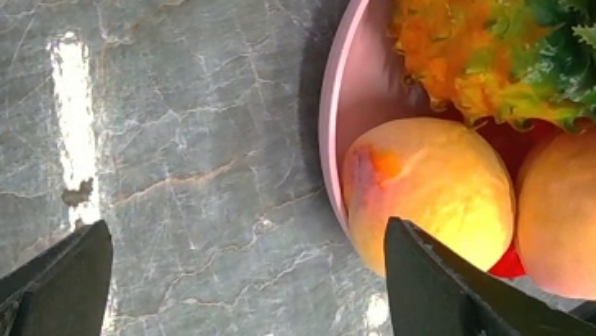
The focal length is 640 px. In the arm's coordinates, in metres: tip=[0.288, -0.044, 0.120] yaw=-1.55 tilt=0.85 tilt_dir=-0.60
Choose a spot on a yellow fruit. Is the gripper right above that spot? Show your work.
Yellow fruit: at (424, 171)
Spot straight below the gripper: (80, 150)
Error right in the picture ≈ 0.117 m
Error up in the picture ≈ -0.010 m
Picture right, in the arm's axes = (cos(yaw), sin(yaw)) = (cos(-1.55), sin(-1.55)) = (0.021, -1.000)
Picture up, in the arm's axes = (-sin(yaw), cos(yaw)) = (1.000, 0.021)
Move = error right × picture right + error up × picture up = 0.117 × (0.021, -1.000) + (-0.010) × (1.000, 0.021) = (-0.008, -0.117) m
New position = tip + move = (0.288, -0.044) + (-0.008, -0.117) = (0.280, -0.161) m
Length of the move = √((-0.008)² + (-0.117)²) = 0.117 m
Lined up (within 0.02 m)? 0.117 ≥ 0.02, so no
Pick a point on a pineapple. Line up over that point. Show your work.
Pineapple: at (550, 7)
Spot straight below the gripper: (80, 150)
Error right in the picture ≈ 0.136 m
Error up in the picture ≈ 0.053 m
Picture right, in the arm's axes = (cos(yaw), sin(yaw)) = (cos(-1.55), sin(-1.55)) = (0.021, -1.000)
Picture up, in the arm's axes = (-sin(yaw), cos(yaw)) = (1.000, 0.021)
Move = error right × picture right + error up × picture up = 0.136 × (0.021, -1.000) + 0.053 × (1.000, 0.021) = (0.056, -0.135) m
New position = tip + move = (0.288, -0.044) + (0.056, -0.135) = (0.344, -0.179) m
Length of the move = √(0.056² + (-0.135)²) = 0.146 m
Lined up before moving (within 0.02 m)? 0.146 ≥ 0.02, so no
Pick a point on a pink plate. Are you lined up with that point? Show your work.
Pink plate: at (365, 95)
Spot straight below the gripper: (80, 150)
Error right in the picture ≈ 0.141 m
Error up in the picture ≈ 0.011 m
Picture right, in the arm's axes = (cos(yaw), sin(yaw)) = (cos(-1.55), sin(-1.55)) = (0.021, -1.000)
Picture up, in the arm's axes = (-sin(yaw), cos(yaw)) = (1.000, 0.021)
Move = error right × picture right + error up × picture up = 0.141 × (0.021, -1.000) + 0.011 × (1.000, 0.021) = (0.014, -0.141) m
New position = tip + move = (0.288, -0.044) + (0.014, -0.141) = (0.302, -0.185) m
Length of the move = √(0.014² + (-0.141)²) = 0.142 m
Lined up (within 0.02 m)? 0.142 ≥ 0.02, so no
